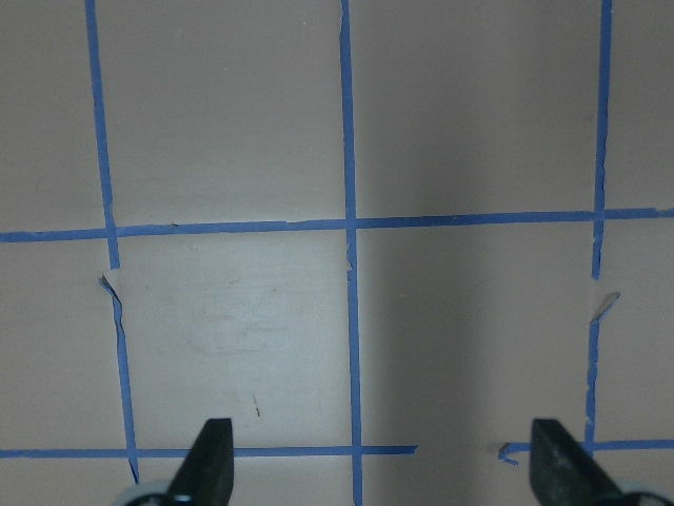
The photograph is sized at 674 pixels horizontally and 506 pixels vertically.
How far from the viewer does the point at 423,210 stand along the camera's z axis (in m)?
0.477

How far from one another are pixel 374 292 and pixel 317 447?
0.178 m

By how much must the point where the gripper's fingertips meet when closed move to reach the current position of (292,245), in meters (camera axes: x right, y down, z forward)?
(-0.061, -0.066, 0.325)

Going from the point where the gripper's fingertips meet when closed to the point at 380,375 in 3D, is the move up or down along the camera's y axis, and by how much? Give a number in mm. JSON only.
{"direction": "down", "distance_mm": 69}

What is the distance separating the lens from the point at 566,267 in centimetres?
48.1

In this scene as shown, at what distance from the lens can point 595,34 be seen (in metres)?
0.449

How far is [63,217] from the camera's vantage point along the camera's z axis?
488mm

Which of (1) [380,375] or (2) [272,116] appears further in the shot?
(1) [380,375]

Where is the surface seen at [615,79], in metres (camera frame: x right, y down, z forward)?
(0.256, -0.162, 0.454)

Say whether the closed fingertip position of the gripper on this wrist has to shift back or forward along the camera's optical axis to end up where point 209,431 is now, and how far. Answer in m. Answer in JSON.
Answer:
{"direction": "back", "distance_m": 0.024}

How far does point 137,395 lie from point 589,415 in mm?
471

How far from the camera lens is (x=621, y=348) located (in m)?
0.491

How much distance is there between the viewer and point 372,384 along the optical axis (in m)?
0.504

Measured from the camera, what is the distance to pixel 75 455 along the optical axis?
1.723 feet

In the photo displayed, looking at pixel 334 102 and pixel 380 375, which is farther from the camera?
pixel 380 375

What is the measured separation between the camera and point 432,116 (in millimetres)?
464

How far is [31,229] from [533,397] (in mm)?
540

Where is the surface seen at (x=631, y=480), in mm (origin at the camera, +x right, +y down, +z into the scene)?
(305, 240, 510)

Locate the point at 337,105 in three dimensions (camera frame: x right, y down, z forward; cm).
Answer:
(-0.4, -14.0, 46.5)

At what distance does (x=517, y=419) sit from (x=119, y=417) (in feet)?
1.374

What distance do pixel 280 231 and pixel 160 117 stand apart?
0.159 meters

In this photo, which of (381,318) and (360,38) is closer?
(360,38)

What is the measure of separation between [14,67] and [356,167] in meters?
0.345

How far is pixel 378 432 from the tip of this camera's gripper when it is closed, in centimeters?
37.5

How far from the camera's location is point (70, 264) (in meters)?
0.495
